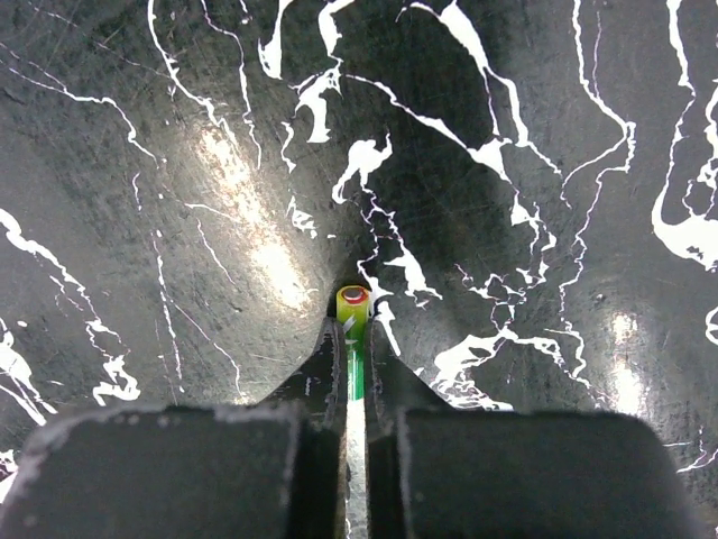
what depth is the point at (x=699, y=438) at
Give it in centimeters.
Roughly 17.3 cm.
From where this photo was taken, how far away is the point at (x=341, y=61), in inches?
Around 4.3 in.
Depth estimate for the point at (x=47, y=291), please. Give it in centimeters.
15.0 cm.
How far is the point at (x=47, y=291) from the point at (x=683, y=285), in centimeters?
About 21.1 cm.
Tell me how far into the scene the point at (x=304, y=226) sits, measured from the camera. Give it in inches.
The point at (x=304, y=226) sits about 5.2 in away.
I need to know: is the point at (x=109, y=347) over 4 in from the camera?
yep
